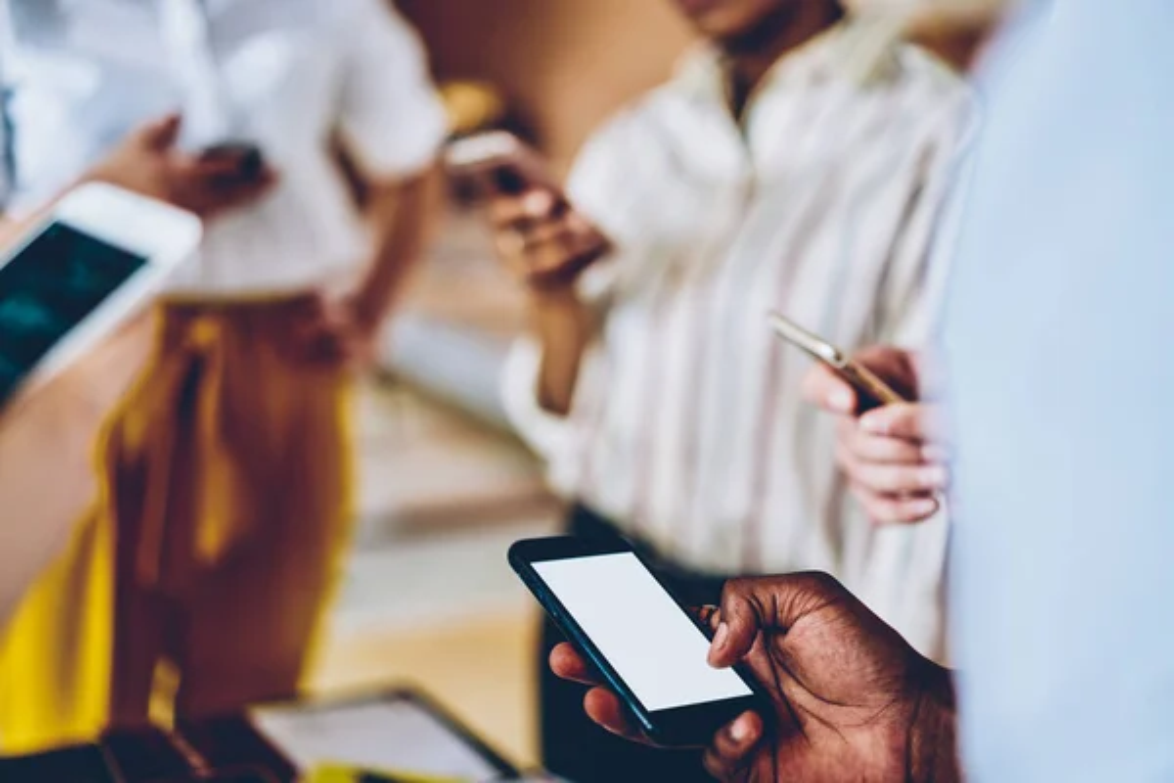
Need depth of the white sleeve located at (595, 288) from the camera.
A. 3 feet
B. 6 feet
B
Please tell me the depth of the shirt cuff located at (527, 402) as seen from the camera.
A. 8 feet
B. 6 feet
C. 3 feet
D. 4 feet
B
Let me know the depth of the point at (366, 120).
A. 12 feet
B. 6 feet
B
